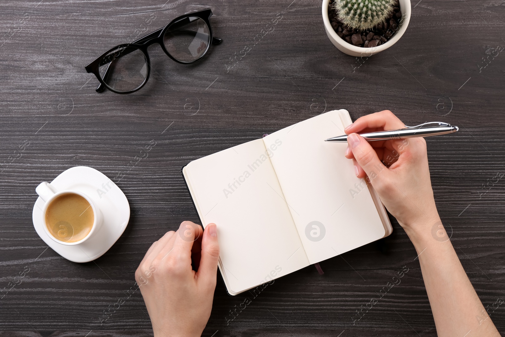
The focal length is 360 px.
<question>I'd like to know the width of the white saucer @ (x=101, y=199).</question>
<answer>About 105mm</answer>
<question>I'd like to know the width of the white coffee cup @ (x=54, y=194).</question>
<answer>About 56mm</answer>
<question>I'd like to know the width of the blank notebook page @ (x=323, y=187).</question>
<answer>About 77mm</answer>
